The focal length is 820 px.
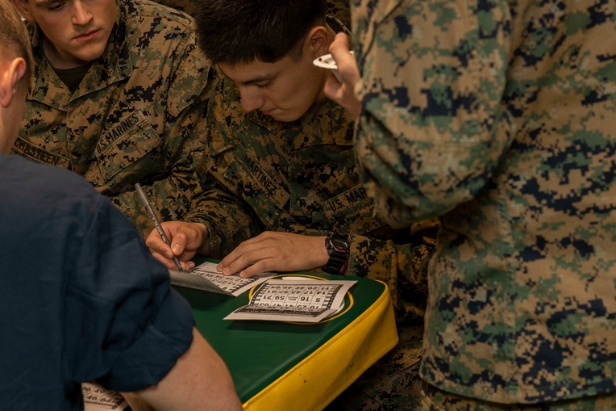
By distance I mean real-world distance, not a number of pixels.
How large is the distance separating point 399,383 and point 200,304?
599 mm

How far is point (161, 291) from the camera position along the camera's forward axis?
1.10m

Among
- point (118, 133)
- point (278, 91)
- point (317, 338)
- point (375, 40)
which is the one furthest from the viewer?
point (118, 133)

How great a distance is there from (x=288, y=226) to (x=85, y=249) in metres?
1.26

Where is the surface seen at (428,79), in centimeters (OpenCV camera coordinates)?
(14, -15, 97)

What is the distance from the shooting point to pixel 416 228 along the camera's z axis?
6.89 ft

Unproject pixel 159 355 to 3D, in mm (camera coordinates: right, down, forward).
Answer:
(-196, 198, 1077)

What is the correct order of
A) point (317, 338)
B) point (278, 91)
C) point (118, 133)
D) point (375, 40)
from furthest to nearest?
point (118, 133) > point (278, 91) > point (317, 338) > point (375, 40)

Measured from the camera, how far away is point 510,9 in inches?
40.2

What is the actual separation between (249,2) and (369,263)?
69 cm

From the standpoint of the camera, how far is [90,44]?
2.39 m

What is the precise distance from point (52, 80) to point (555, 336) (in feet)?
6.18

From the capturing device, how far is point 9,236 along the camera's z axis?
3.25 ft

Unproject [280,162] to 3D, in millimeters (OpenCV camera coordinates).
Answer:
(-74, -117, 2256)

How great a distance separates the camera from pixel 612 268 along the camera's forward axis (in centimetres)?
107

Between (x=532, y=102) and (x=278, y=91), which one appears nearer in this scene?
(x=532, y=102)

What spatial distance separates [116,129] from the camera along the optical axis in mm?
2468

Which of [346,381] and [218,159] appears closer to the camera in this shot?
[346,381]

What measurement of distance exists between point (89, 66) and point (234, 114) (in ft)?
1.70

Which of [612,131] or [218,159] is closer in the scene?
[612,131]

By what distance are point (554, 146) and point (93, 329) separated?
63 centimetres

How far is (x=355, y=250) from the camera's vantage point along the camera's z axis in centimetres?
198

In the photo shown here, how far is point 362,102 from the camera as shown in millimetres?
1015
